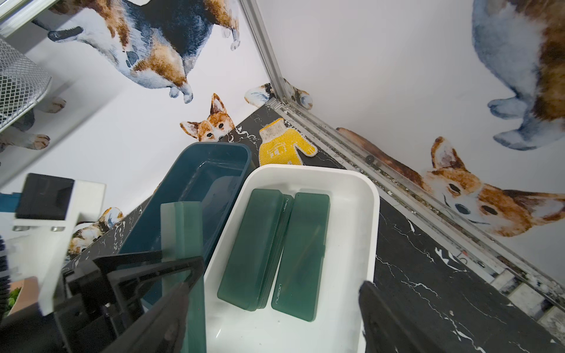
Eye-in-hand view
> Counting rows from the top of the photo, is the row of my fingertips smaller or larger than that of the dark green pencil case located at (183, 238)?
The row number is larger for the fingertips.
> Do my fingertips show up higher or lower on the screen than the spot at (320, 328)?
In the image, the fingertips appear higher than the spot at (320, 328).
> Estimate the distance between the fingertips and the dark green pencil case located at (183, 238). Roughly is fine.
I estimate 14 cm.
